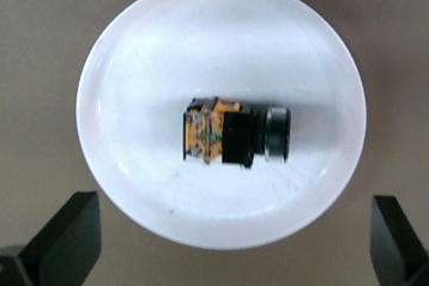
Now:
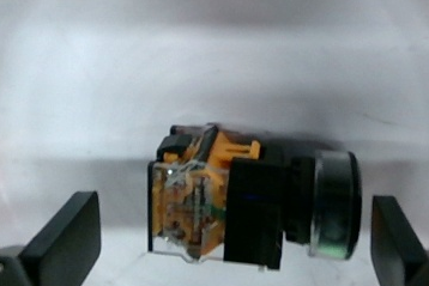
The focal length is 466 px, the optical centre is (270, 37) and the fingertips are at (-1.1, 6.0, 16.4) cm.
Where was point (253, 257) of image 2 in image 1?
[237, 159]
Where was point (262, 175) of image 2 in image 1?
[240, 119]
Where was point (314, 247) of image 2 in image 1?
[267, 156]
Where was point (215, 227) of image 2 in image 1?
[217, 146]
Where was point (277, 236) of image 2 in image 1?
[248, 149]
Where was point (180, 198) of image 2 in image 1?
[199, 130]
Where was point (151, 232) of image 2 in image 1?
[185, 148]
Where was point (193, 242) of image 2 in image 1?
[206, 154]
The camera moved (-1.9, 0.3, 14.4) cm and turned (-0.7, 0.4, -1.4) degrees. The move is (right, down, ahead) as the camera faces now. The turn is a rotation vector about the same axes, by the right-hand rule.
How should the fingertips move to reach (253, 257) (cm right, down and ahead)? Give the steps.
In image 1: (237, 159)
Lens distortion: small
Without the rotation = (237, 159) rotated by (0.7, -0.4, 1.4) degrees = (231, 152)
Parallax in y = 152 - 257 = -105 px
Pixels from centre = 152 - 37 = 115 px
Depth = (focal length · move down - pixels from centre · move ahead) / parallax = (466 · 0.3 - 115 · 14.4) / (-105) = (139.8 - 1656) / (-105) = -1516.2 / (-105) = 14.4 cm
Right of the camera = (x - centre x) · depth / focal length = (253 - 270) · 14.4 / 466 = -0.5 cm
Down from the camera = (y - centre y) · depth / focal length = (257 - 37) · 14.4 / 466 = 6.8 cm
Offset = (right, down, depth) - fingertips = (-0.5, 6.8, 14.4) - (-1.1, 6.0, 16.4) = (0.6, 0.8, -2.0) cm
If I closed now, would that point be between the fingertips? yes
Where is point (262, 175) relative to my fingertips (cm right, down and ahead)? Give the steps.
In image 1: (240, 119)
Lens distortion: small
Without the rotation = (240, 119) rotated by (0.7, -0.4, 1.4) degrees = (235, 112)
Parallax in y = 112 - 175 = -63 px
Pixels from centre = 112 - 37 = 75 px
Depth = (focal length · move down - pixels from centre · move ahead) / parallax = (466 · 0.3 - 75 · 14.4) / (-63) = (139.8 - 1080) / (-63) = -940.2 / (-63) = 14.9 cm
Right of the camera = (x - centre x) · depth / focal length = (262 - 270) · 14.9 / 466 = -0.3 cm
Down from the camera = (y - centre y) · depth / focal length = (175 - 37) · 14.9 / 466 = 4.4 cm
Offset = (right, down, depth) - fingertips = (-0.3, 4.4, 14.9) - (-1.1, 6.0, 16.4) = (0.8, -1.6, -1.5) cm
If I closed now, would that point be between the fingertips? maybe
